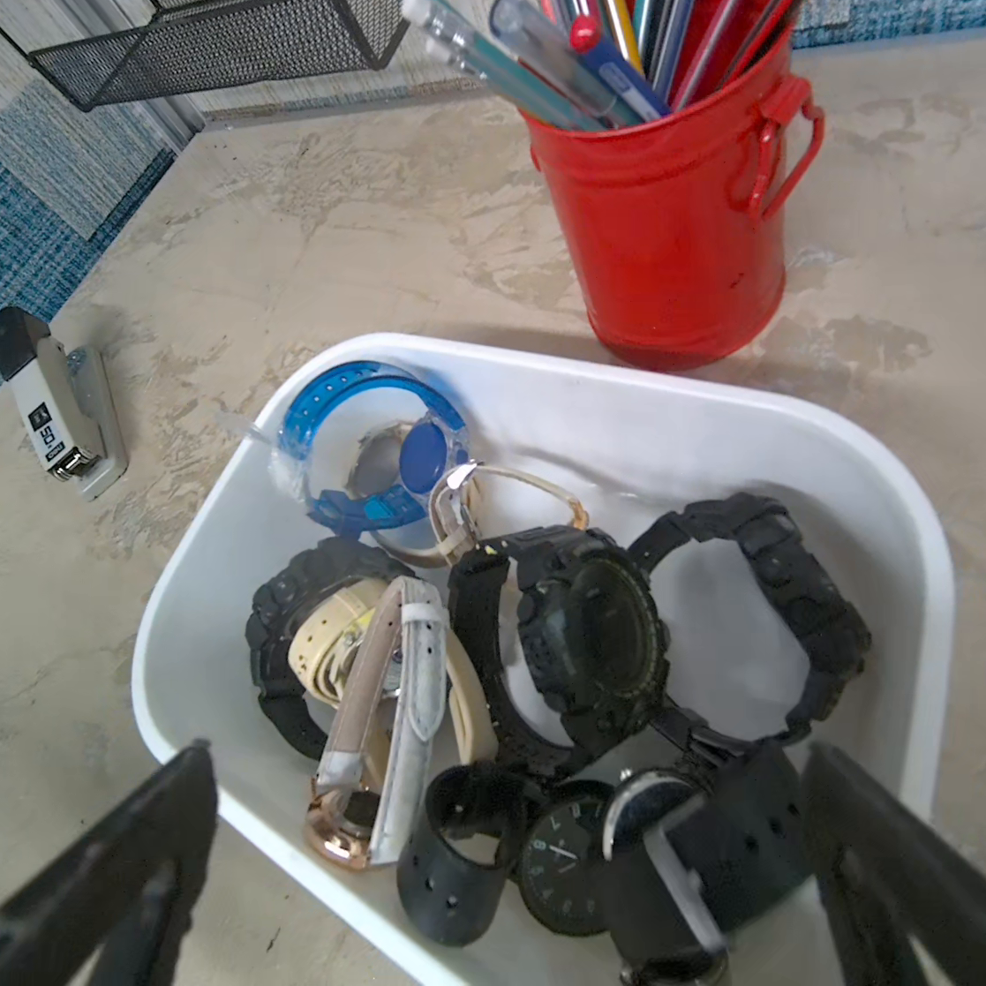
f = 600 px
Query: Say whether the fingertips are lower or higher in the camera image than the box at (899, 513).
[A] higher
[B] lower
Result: B
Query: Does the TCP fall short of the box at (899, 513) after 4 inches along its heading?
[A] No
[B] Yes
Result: A
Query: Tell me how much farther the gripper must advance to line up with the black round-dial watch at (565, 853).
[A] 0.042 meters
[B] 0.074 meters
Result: A
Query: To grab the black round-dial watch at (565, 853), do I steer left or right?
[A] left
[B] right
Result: B
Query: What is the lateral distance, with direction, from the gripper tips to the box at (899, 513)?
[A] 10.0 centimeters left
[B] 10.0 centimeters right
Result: B
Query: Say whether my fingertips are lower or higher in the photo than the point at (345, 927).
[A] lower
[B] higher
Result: B
